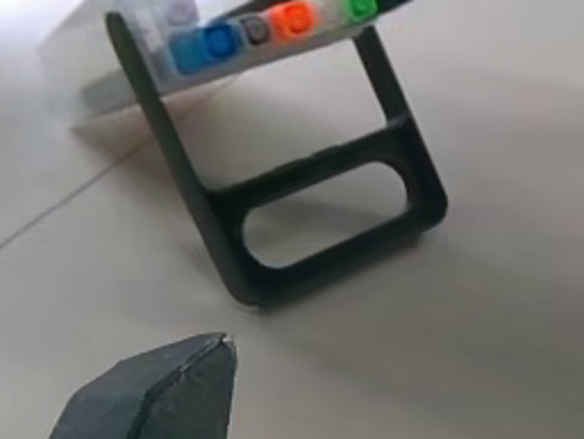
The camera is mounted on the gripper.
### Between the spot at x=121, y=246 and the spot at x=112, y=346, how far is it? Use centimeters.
4.7 cm.

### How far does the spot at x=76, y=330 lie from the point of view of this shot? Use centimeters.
25.6 cm.

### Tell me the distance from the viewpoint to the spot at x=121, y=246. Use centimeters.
29.0 cm.

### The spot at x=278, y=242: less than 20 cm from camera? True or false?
False.

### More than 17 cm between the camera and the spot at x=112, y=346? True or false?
True.

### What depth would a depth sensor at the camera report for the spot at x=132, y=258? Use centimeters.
28.5 cm.

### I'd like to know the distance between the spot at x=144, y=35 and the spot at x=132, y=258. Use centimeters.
6.8 cm.

